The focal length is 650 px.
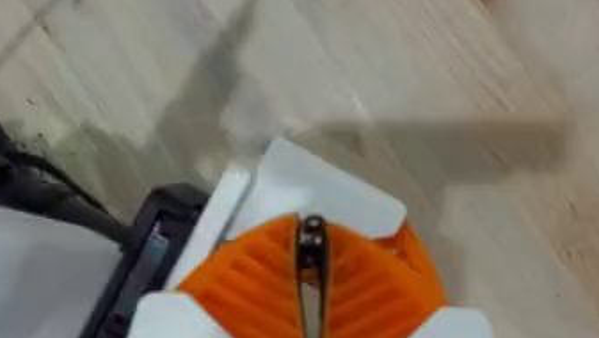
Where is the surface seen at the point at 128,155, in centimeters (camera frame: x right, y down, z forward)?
(-10.8, -0.8, 41.3)

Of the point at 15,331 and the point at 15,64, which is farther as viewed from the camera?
the point at 15,64

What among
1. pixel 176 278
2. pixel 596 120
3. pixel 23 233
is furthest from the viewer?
pixel 596 120

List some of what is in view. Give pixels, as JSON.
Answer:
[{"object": "thin dark screw", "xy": [308, 246]}]

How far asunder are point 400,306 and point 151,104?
289 mm

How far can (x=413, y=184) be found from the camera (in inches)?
15.73

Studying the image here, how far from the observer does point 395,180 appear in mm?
400

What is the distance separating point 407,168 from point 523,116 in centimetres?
7.5

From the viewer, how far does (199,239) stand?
0.212 metres

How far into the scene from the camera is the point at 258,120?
0.405 meters

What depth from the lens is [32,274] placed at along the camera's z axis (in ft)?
0.620

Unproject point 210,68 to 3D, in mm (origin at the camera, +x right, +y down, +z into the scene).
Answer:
(-55, -62, 405)

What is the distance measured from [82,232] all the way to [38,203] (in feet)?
0.111

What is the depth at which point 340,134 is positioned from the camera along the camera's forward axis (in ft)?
1.316

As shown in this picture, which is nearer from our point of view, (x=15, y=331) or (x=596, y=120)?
(x=15, y=331)

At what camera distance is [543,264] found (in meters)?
0.397

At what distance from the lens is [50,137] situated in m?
0.417

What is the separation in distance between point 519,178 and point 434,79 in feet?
0.261
